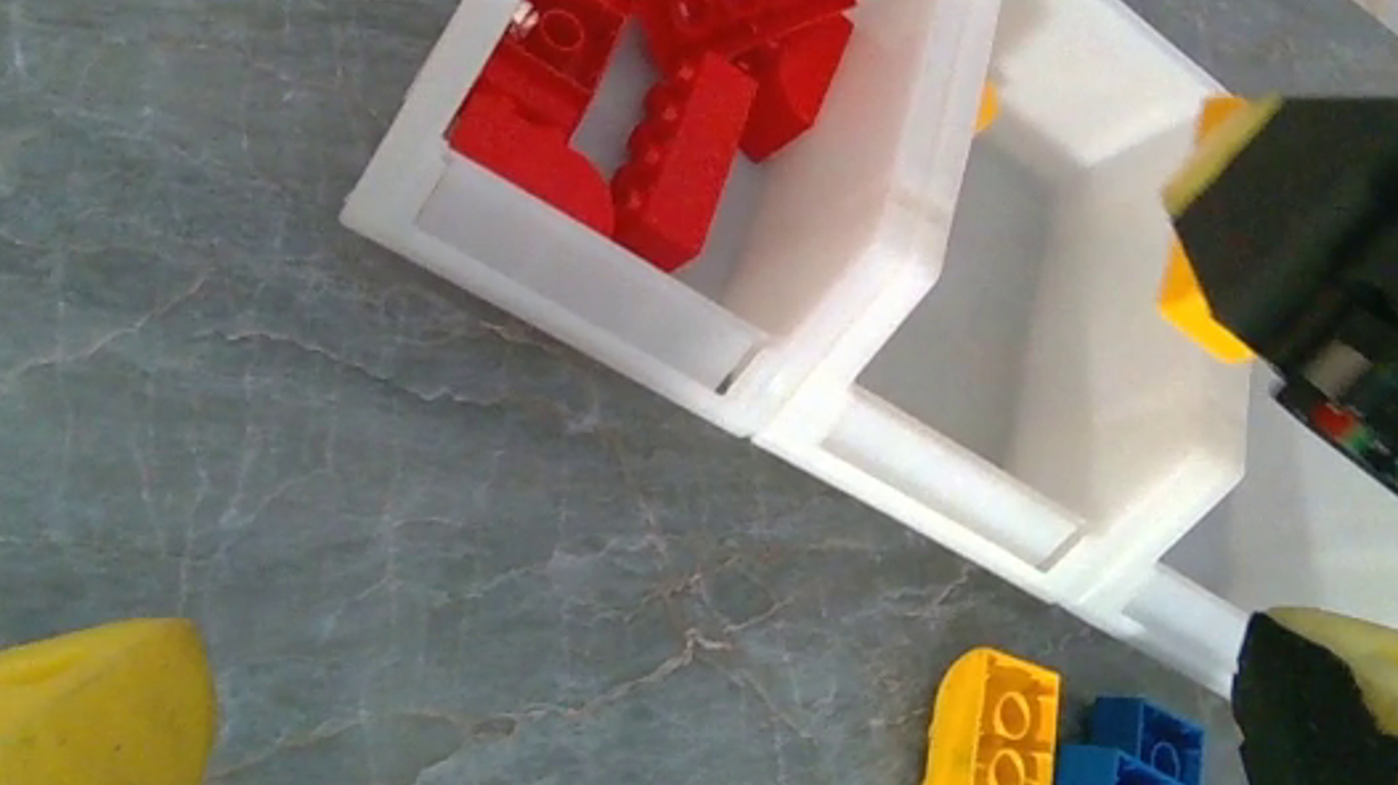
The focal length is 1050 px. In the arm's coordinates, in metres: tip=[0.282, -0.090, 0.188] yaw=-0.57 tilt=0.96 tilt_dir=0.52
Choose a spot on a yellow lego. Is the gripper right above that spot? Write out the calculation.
Yellow lego: pixel (996, 704)
Spot straight below the gripper: (294, 675)
Error right in the image ~ 0.195 m
Error up in the image ~ -0.009 m
Image right, in the arm's axes = (cos(yaw), sin(yaw)) = (cos(-0.57), sin(-0.57)) = (0.842, -0.540)
Image up, in the arm's axes = (-sin(yaw), cos(yaw)) = (0.540, 0.842)
Move = error right * image right + error up * image up = 0.195 * (0.842, -0.540) + (-0.009) * (0.540, 0.842) = (0.159, -0.113) m
New position = tip + move = (0.282, -0.090) + (0.159, -0.113) = (0.441, -0.203) m
Distance to move = sqrt(0.159**2 + (-0.113)**2) = 0.195 m
Lined up (within 0.02 m)? 0.195 >= 0.02, so no
